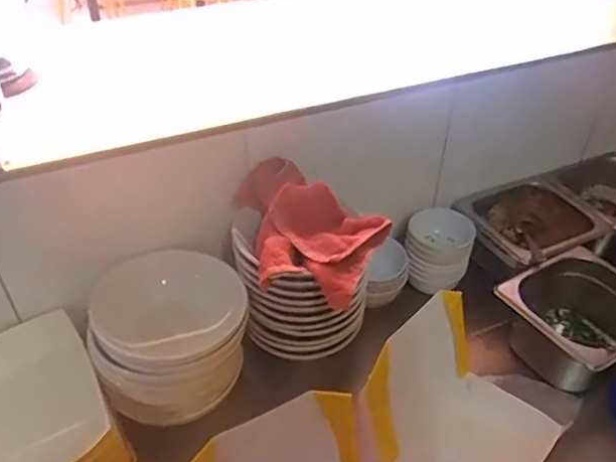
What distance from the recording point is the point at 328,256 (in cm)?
62.2

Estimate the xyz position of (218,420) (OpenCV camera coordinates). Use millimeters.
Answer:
(-118, 250, 765)

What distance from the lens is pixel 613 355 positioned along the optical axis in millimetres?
654

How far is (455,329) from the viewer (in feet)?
2.121

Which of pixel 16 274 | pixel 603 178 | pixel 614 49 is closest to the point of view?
pixel 16 274

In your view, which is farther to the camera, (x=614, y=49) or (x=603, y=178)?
(x=603, y=178)

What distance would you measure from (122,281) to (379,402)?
321 millimetres

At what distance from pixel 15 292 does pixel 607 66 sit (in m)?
0.858

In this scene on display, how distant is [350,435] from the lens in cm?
56.5

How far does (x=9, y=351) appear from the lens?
0.688 m

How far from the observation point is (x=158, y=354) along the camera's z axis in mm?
612

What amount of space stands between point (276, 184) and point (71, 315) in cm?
29.9

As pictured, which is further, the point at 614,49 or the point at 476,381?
the point at 614,49

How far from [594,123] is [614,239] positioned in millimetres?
225

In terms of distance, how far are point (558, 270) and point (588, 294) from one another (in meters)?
0.050

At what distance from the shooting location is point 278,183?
0.698m

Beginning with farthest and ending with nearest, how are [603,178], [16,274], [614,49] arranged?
[603,178] → [614,49] → [16,274]

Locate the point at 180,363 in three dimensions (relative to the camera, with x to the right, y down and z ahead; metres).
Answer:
(-0.134, 0.139, 0.608)

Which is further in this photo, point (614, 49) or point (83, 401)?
point (614, 49)

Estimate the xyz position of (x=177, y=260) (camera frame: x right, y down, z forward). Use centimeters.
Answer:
(-15.5, 3.5, 68.8)

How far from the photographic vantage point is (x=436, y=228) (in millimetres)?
847

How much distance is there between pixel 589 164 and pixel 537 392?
461 mm

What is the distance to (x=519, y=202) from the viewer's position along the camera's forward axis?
897 mm
